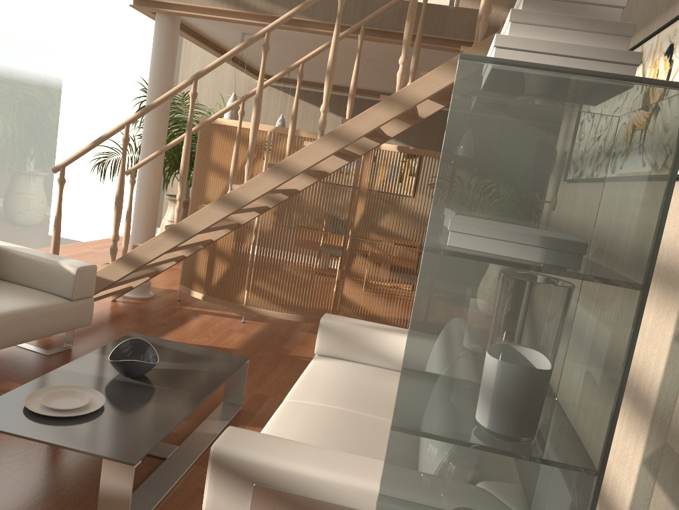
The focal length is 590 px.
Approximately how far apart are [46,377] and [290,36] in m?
3.77

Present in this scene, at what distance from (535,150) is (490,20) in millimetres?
3816

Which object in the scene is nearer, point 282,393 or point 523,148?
point 523,148

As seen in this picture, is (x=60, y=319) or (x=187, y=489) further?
(x=60, y=319)

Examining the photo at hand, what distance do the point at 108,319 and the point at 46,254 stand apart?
937mm

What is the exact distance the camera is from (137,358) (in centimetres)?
284

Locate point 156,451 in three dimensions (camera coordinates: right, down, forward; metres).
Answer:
(-0.83, 0.88, 2.65)

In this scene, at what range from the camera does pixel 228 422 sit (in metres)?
3.05

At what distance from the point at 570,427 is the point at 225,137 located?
4.31 meters

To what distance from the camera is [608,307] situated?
37.1 inches

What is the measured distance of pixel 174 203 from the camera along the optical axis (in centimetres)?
721

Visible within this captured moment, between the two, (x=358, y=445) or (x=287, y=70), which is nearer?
(x=358, y=445)

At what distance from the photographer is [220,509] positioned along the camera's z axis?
5.44 feet

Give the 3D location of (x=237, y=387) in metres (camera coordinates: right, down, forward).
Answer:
(-0.57, 0.73, 3.26)

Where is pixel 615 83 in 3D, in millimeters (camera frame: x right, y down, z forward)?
(423, -263, 903)

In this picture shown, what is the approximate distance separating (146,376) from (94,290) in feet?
3.73

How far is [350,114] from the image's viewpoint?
4445 millimetres

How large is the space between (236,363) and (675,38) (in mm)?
2387

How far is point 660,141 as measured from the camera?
90 cm

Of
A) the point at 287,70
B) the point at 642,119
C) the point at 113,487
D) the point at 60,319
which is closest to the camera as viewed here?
the point at 642,119

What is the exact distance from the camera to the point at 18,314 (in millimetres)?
3121

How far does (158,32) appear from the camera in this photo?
4.87m

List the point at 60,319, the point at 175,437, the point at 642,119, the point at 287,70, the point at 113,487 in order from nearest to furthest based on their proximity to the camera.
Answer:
the point at 642,119, the point at 113,487, the point at 175,437, the point at 60,319, the point at 287,70
